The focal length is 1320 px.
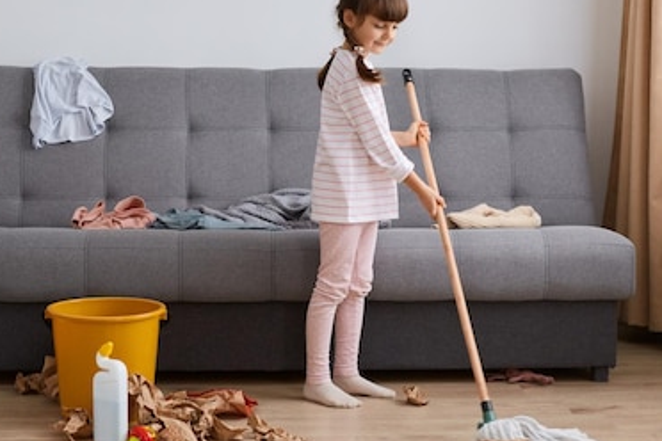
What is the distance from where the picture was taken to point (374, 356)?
3.89 metres

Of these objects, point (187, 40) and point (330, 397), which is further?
point (187, 40)

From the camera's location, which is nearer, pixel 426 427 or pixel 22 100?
pixel 426 427

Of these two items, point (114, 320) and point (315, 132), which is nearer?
point (114, 320)

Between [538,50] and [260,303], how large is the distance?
1.57m

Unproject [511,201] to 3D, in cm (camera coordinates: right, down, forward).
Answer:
(60, -6, 443)

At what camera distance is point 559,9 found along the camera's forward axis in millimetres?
4749

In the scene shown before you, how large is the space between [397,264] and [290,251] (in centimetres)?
31

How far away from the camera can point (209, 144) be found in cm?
438

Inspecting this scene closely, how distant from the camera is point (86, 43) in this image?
4.63m

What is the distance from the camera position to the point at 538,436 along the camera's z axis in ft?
10.5

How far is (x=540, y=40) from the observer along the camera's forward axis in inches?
187

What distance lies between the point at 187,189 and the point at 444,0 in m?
1.17

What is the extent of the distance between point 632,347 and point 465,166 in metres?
0.82

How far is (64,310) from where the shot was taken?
357 cm

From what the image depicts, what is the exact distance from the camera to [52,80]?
14.2 feet

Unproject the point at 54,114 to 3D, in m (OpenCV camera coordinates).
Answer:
(-0.91, -0.35, 4.33)

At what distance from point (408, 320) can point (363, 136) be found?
2.08 feet

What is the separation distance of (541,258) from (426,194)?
0.46 metres

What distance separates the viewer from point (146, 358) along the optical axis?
3483 millimetres

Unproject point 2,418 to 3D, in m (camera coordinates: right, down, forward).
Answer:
(-0.85, 0.51, 3.46)
